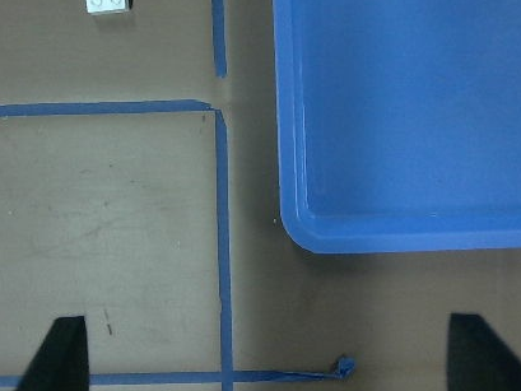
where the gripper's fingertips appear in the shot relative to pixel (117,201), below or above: Below.
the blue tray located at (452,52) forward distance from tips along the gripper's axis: 35.2 cm.
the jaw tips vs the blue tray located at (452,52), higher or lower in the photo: Lower.
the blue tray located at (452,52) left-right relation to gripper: Right.
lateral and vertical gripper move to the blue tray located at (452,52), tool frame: Right 17.8 cm; up 6.6 cm.
